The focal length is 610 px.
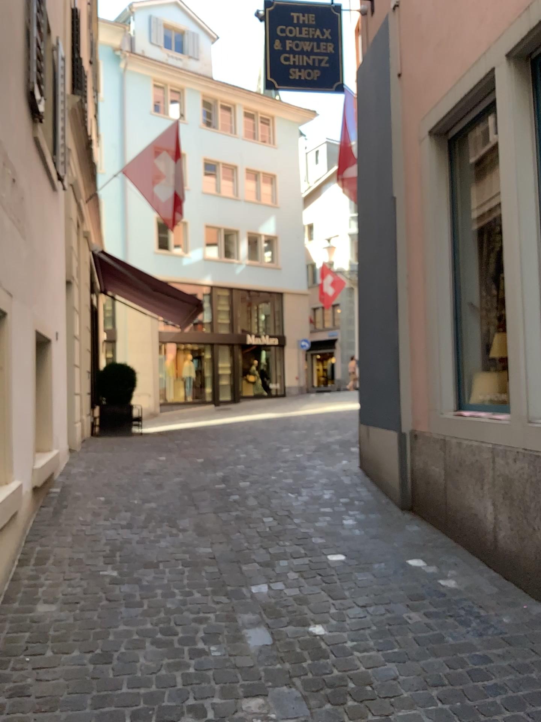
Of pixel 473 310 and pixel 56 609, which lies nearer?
pixel 56 609

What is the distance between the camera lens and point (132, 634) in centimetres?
279

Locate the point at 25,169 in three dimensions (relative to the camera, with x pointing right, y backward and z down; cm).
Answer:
(-172, -425, -132)

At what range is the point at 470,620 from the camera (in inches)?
114

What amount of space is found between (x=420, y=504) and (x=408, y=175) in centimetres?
258

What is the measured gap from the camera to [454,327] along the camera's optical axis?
4.31 meters

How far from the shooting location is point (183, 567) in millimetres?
3580

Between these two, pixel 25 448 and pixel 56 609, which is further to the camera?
pixel 25 448

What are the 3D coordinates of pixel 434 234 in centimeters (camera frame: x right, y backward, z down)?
(119, -448, -92)

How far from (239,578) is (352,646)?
3.00 feet

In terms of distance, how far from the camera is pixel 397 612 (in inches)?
118

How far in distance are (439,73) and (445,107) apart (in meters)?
0.34

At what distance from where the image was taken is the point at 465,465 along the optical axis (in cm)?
386

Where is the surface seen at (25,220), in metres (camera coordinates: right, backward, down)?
(-1.70, -4.20, -0.96)

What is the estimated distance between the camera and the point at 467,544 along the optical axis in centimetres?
381

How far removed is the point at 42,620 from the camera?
2883 millimetres

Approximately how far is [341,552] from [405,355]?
1750 mm

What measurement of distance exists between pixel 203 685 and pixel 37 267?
11.0 feet

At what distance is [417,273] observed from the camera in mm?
4707

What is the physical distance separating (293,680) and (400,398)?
280 centimetres
